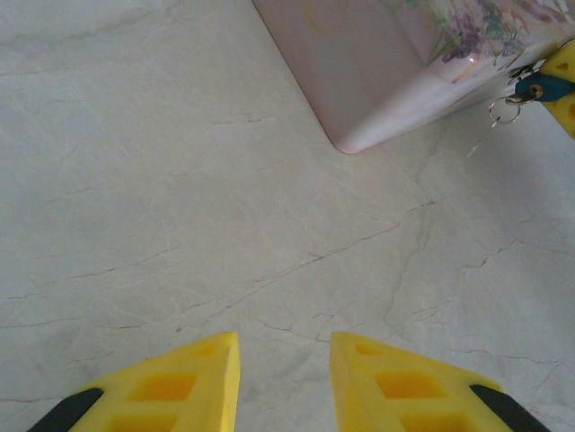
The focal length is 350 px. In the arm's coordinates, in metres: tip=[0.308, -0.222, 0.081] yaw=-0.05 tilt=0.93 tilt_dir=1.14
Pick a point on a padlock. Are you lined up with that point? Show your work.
Padlock: pixel (539, 88)
Spot straight below the gripper: (216, 354)
Error right in the image ≈ 0.149 m
Error up in the image ≈ 0.133 m
Image right, in the arm's axes = (cos(yaw), sin(yaw)) = (cos(-0.05), sin(-0.05)) = (0.999, -0.050)
Image up, in the arm's axes = (-sin(yaw), cos(yaw)) = (0.050, 0.999)
Move = error right × image right + error up × image up = 0.149 × (0.999, -0.050) + 0.133 × (0.050, 0.999) = (0.156, 0.125) m
New position = tip + move = (0.308, -0.222) + (0.156, 0.125) = (0.464, -0.097) m
Distance to move = √(0.156² + 0.125²) = 0.200 m
Lined up (within 0.02 m)? 0.200 ≥ 0.02, so no
